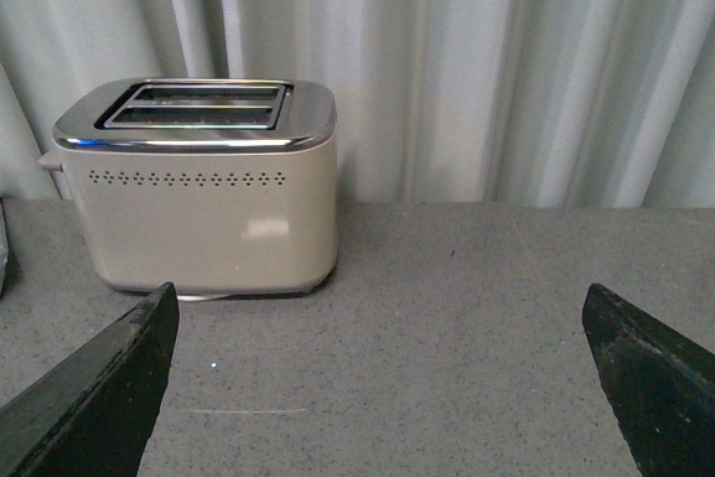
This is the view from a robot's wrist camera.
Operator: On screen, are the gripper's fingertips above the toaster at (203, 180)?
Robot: no
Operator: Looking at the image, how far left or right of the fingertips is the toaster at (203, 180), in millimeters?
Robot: 117 left
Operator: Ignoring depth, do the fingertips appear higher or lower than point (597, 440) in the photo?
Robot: higher
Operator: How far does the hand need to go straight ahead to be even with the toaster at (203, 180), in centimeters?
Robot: 29.1
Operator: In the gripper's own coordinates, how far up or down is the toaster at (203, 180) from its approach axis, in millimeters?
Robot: 137 down
